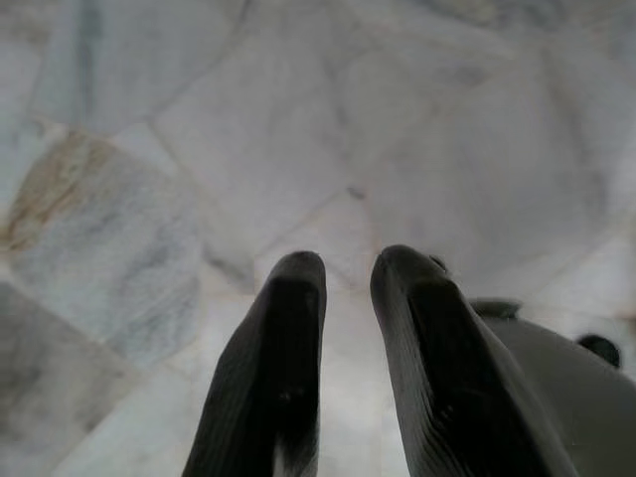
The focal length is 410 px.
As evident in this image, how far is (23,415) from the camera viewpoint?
830 mm

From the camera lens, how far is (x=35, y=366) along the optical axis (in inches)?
31.96

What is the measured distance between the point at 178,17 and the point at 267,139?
1.080 ft

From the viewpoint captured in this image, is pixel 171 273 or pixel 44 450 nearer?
pixel 171 273

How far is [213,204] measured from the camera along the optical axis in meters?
0.709

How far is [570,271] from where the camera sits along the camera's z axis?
627 millimetres

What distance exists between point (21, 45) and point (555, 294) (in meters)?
1.126

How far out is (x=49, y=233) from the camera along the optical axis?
0.766 meters

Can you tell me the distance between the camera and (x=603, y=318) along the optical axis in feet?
2.025

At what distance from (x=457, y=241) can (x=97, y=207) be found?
641mm

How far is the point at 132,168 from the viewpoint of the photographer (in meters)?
0.738

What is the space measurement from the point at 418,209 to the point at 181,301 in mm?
440

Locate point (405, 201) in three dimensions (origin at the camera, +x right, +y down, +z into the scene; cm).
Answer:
(13.8, -5.8, 66.3)

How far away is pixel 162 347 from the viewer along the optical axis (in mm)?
725

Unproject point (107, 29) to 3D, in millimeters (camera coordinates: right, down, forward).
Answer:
(-435, -423, 823)

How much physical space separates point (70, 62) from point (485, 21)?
79.5 cm

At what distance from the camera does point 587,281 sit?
2.043ft

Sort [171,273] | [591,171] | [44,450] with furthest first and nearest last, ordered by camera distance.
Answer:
[44,450]
[171,273]
[591,171]

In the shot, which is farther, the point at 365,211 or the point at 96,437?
the point at 96,437

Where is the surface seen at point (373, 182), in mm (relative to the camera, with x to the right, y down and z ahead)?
(85, -90, 670)

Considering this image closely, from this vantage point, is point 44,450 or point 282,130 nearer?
point 282,130

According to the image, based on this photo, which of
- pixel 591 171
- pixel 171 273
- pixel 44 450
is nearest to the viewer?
pixel 591 171

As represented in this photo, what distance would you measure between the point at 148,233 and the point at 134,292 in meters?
0.112
